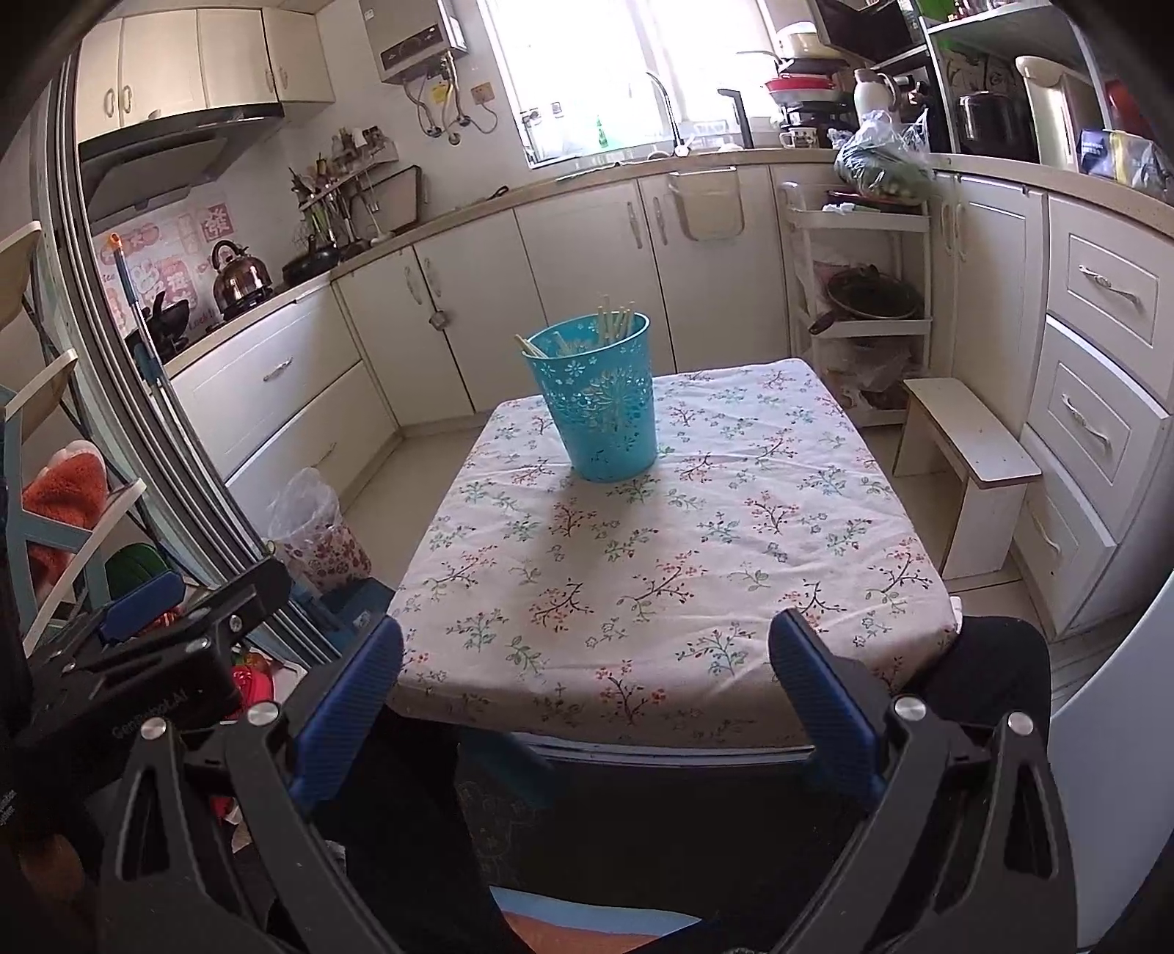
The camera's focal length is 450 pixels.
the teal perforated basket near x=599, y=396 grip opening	11.3 centimetres
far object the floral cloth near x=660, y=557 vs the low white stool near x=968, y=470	The low white stool
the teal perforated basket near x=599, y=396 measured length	19.7 centimetres
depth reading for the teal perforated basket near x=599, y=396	42.9 centimetres
